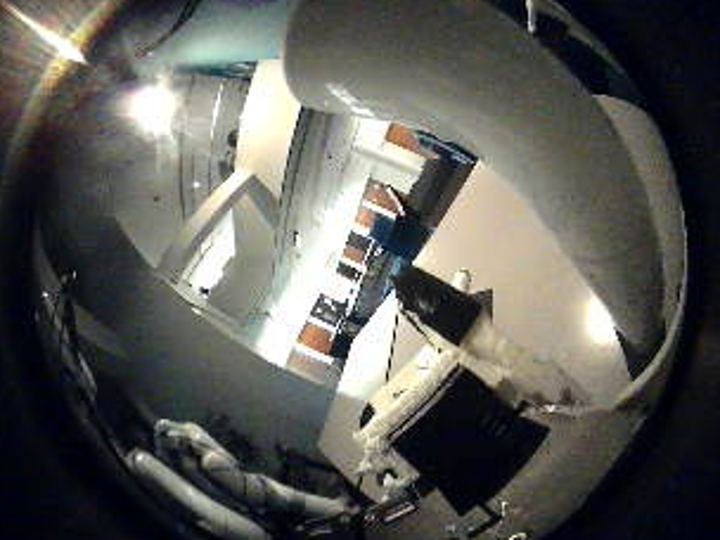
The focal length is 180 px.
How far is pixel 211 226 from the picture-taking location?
270.0 cm

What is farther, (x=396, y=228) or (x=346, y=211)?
(x=346, y=211)

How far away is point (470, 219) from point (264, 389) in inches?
99.53

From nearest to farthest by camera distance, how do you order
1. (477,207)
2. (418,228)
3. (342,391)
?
(477,207) < (342,391) < (418,228)

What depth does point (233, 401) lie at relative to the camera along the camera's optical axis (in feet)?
5.11

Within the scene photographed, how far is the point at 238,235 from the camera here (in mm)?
3979

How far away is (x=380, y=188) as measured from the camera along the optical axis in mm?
5425

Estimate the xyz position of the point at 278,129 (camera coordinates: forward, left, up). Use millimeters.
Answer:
(2716, 1618, 2768)

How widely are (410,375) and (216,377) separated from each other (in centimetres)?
255.1

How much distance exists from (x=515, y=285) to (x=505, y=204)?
0.19 m

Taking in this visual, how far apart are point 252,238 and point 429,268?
14.643ft

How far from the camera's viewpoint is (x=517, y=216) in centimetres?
25.5

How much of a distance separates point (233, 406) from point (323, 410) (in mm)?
1122

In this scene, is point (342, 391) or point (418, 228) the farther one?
point (418, 228)

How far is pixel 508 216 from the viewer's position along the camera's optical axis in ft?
0.93

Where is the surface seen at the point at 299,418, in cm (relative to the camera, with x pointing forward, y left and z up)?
(170.8, 72.1, -179.0)

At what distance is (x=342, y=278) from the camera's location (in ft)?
20.08

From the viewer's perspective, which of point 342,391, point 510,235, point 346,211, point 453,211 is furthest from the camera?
point 346,211

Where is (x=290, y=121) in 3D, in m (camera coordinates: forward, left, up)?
(2.623, 1.341, 2.820)

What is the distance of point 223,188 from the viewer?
9.516 ft

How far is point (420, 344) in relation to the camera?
0.43m

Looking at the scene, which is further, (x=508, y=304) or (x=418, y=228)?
(x=418, y=228)

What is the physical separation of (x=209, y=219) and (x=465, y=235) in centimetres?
379.8
